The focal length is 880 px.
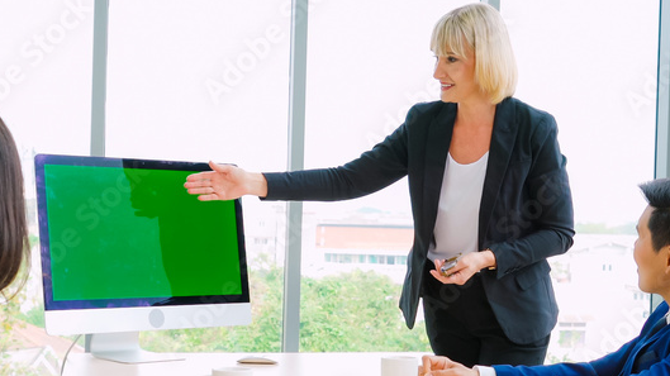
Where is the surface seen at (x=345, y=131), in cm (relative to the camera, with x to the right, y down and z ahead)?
(4, -25, 388)

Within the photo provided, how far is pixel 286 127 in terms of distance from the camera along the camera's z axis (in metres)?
3.86

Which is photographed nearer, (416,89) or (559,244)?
(559,244)

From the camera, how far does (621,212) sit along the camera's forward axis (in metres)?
3.99

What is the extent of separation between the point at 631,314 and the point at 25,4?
3.00m

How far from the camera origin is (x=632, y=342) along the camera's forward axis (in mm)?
1911

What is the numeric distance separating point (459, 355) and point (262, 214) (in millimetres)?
1526

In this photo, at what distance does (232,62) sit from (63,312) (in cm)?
194

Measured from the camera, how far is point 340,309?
389 centimetres

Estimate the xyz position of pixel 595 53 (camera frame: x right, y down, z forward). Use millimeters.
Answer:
(1183, -608, 4005)

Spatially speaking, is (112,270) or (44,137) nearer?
(112,270)

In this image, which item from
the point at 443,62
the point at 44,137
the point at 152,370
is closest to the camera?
the point at 152,370

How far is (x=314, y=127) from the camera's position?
12.7 ft

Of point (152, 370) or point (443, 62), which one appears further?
point (443, 62)

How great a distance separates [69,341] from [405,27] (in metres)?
2.01

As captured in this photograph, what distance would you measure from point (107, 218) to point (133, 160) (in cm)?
17

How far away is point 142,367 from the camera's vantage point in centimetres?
219

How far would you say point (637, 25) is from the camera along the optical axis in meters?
4.06

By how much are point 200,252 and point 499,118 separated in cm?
94

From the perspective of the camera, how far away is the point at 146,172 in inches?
88.7

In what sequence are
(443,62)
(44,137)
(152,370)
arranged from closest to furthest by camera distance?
1. (152,370)
2. (443,62)
3. (44,137)

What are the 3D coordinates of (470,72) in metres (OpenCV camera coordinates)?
(0.40, -0.34, 2.60)

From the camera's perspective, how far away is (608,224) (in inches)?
157
